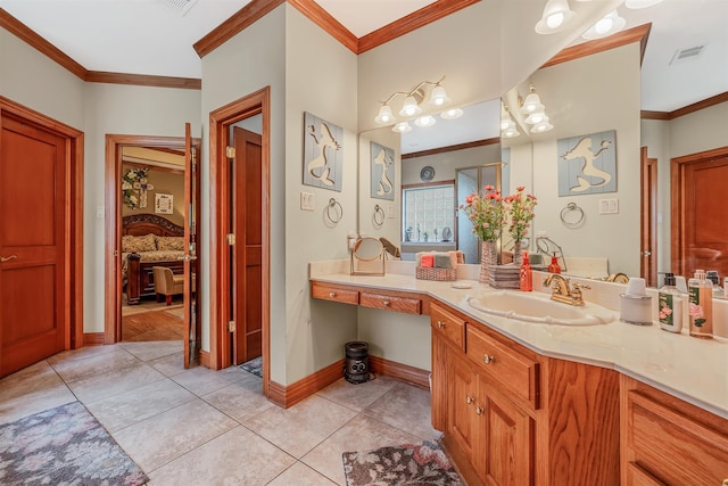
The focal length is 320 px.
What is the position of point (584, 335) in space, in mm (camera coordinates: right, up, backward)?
(678, -284, -974)

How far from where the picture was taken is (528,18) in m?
1.78

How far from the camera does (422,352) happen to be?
2.32 metres

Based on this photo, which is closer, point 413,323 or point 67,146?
point 413,323

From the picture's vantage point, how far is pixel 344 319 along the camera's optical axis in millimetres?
2527

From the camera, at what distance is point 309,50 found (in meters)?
2.21

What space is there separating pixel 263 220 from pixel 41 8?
2251mm

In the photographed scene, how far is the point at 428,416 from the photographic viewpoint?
1.92 meters

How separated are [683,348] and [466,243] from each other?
4.46 ft

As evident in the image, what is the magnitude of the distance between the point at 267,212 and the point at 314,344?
990mm

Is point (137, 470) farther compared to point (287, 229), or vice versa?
point (287, 229)

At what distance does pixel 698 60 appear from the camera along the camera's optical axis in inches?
39.5

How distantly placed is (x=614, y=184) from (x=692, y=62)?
0.44 m

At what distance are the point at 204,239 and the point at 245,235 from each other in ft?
1.21

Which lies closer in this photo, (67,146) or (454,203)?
(454,203)

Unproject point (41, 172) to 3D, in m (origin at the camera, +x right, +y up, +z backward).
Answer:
(-2.83, 0.62, -2.77)

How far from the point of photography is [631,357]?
2.58 feet

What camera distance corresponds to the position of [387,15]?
2.30 m

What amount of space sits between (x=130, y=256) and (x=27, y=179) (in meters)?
2.62

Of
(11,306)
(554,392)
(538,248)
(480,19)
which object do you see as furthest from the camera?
(11,306)

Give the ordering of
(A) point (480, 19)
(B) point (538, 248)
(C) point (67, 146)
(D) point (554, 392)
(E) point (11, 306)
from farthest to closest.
(C) point (67, 146) → (E) point (11, 306) → (A) point (480, 19) → (B) point (538, 248) → (D) point (554, 392)

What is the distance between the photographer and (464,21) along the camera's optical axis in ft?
6.93

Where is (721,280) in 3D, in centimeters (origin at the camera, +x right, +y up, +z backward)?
(110, -12, -98)
